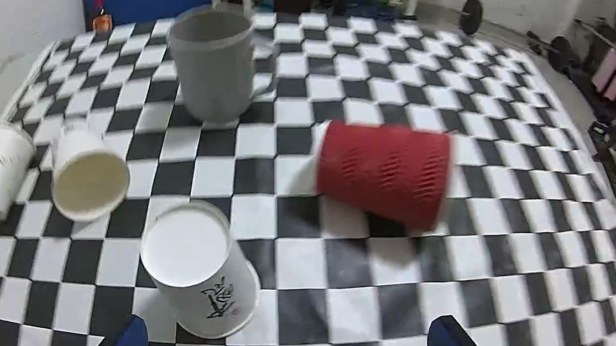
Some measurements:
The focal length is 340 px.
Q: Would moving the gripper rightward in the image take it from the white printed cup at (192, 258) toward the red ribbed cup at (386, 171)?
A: Yes.
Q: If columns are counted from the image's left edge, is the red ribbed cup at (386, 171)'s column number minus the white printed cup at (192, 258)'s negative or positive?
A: Positive.
